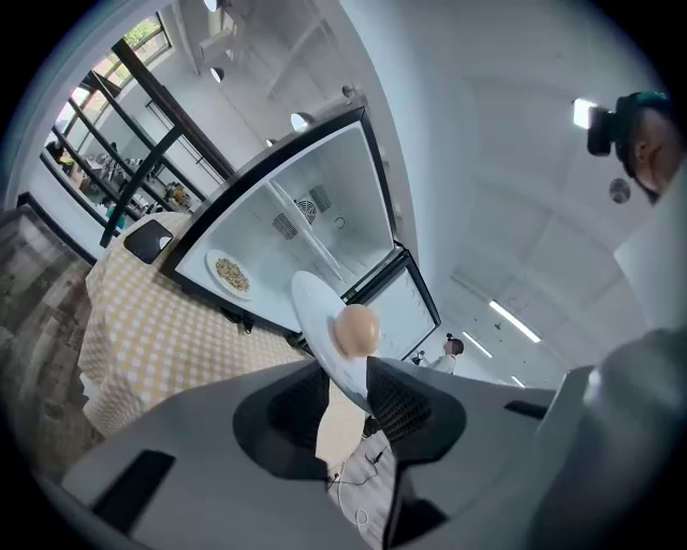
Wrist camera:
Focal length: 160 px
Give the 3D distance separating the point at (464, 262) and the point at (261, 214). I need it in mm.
~4216 mm.
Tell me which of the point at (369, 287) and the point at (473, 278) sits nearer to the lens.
The point at (369, 287).
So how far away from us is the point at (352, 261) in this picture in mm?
~543 mm.
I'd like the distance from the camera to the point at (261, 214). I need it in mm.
~421 mm.
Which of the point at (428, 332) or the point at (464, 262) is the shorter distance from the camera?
The point at (428, 332).
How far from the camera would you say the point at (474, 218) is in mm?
~2435 mm.
